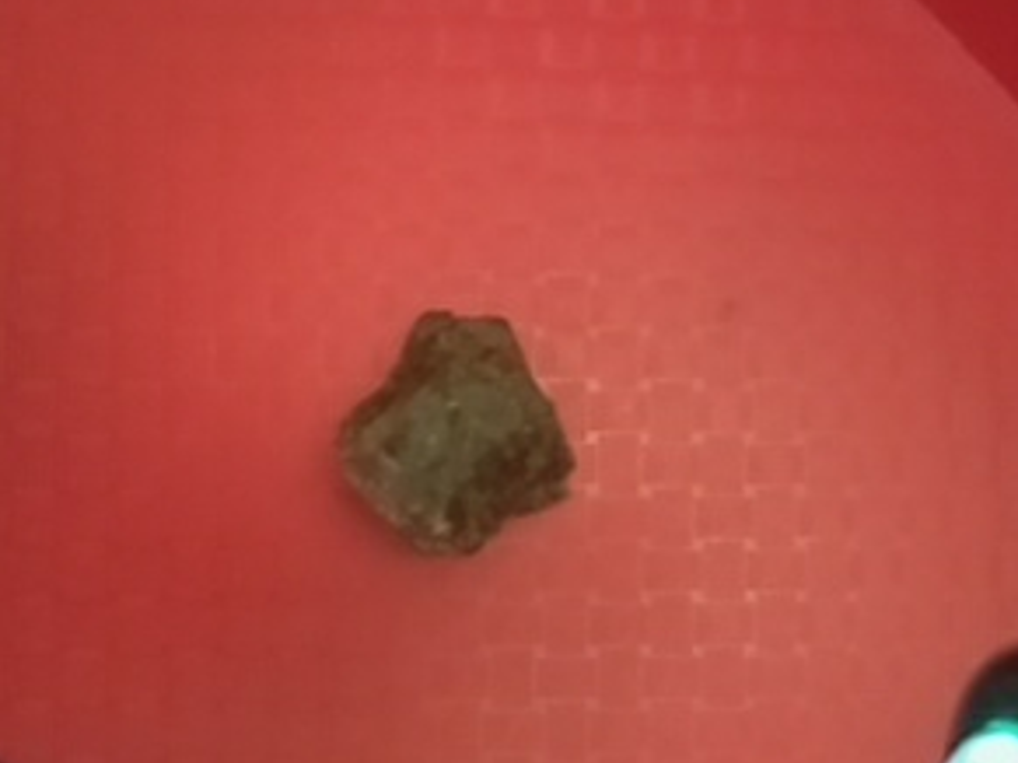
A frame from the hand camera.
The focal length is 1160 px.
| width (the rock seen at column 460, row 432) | 1.2 inches. |
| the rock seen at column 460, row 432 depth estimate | 6.4 inches. |
